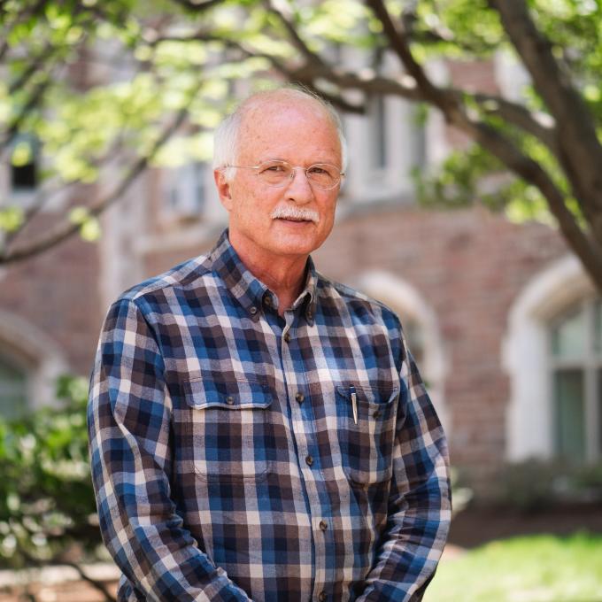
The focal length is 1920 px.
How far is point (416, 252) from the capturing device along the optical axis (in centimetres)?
2417

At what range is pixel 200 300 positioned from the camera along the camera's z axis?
168 inches

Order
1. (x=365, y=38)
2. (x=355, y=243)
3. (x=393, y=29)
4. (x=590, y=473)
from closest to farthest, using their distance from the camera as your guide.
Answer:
(x=393, y=29)
(x=365, y=38)
(x=590, y=473)
(x=355, y=243)

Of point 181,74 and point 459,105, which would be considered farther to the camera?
point 181,74

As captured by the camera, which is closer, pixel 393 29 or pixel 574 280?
pixel 393 29

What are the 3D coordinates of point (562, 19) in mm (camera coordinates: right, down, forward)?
(1281, -1381, 9411)

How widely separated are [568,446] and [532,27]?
14.7 m

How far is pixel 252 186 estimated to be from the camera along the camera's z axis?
4.22 m

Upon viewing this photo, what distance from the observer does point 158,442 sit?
3.91m

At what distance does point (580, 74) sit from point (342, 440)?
23.6 ft

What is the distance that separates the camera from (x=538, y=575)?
1363cm

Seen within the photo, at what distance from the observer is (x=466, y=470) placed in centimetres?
2255

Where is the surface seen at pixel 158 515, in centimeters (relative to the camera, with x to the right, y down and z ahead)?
(-28, 43, 382)

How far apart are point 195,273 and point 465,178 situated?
7999 millimetres

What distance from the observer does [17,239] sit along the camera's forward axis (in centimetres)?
3132

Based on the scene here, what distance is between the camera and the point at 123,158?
88.4 ft

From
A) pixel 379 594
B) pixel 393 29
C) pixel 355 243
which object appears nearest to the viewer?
pixel 379 594

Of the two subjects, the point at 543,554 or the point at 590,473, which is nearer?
the point at 543,554

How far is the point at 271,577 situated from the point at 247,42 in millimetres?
8623

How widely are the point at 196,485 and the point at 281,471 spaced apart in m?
0.20

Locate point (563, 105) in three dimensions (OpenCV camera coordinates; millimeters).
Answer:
(1137, -845, 8320)

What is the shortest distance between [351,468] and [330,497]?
0.33 feet

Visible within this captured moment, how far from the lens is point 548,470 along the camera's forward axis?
20858 millimetres
